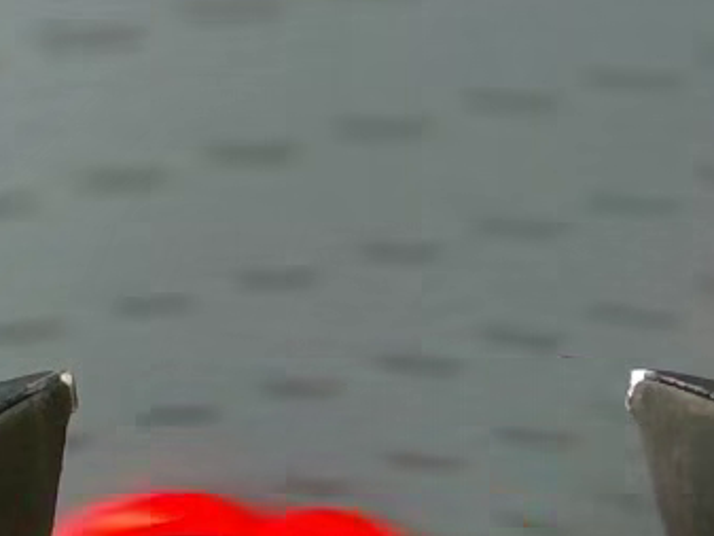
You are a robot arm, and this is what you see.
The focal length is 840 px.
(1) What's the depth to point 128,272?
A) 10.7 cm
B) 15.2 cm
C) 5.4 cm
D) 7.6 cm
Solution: B) 15.2 cm
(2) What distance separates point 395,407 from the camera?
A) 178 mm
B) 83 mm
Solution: A) 178 mm
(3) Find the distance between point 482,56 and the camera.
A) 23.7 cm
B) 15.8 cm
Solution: B) 15.8 cm
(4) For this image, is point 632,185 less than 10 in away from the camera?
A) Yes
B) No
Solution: A) Yes
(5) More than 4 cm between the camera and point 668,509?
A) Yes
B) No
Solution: A) Yes
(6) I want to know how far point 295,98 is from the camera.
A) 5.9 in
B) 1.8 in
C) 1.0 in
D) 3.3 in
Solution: A) 5.9 in
